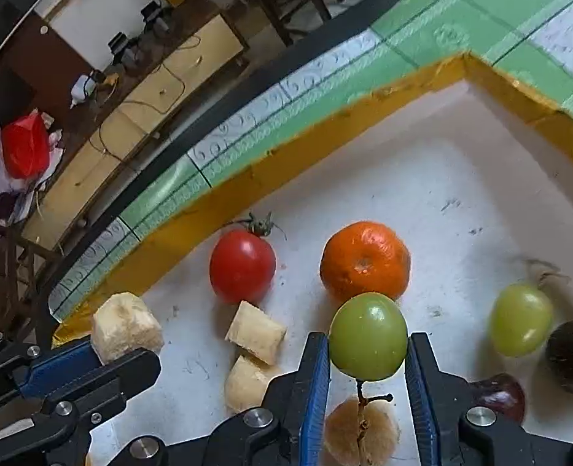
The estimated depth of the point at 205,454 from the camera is 2.7 inches.
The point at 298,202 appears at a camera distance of 7.5 inches.
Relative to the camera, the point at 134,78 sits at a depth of 56.9 inches.
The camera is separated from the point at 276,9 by 56.1 inches.
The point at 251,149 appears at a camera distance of 8.6 inches.
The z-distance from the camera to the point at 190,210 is 7.1 inches.
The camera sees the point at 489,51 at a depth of 6.6 inches.
